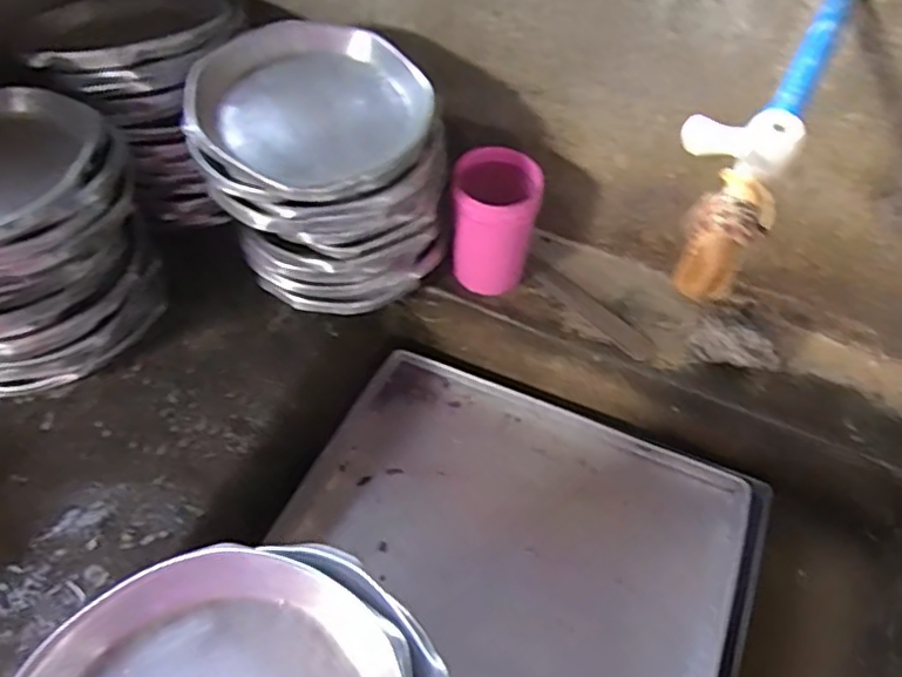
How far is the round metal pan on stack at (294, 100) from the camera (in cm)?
63.5
